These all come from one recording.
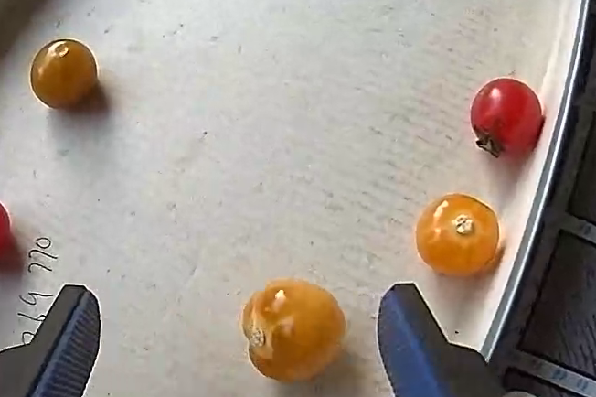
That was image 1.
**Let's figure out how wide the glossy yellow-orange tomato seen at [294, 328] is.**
Around 24 mm across.

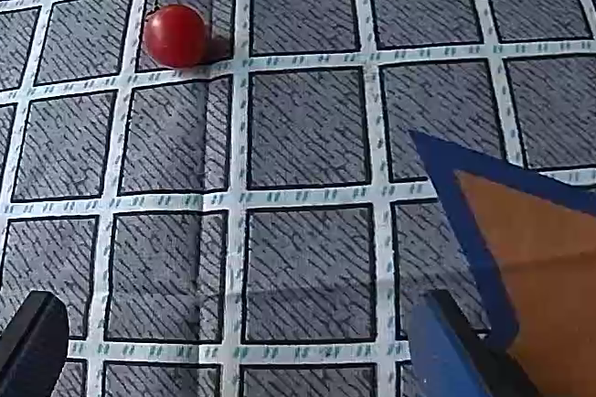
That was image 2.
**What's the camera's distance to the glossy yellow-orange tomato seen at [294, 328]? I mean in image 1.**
The camera is 125 mm from the glossy yellow-orange tomato seen at [294, 328].

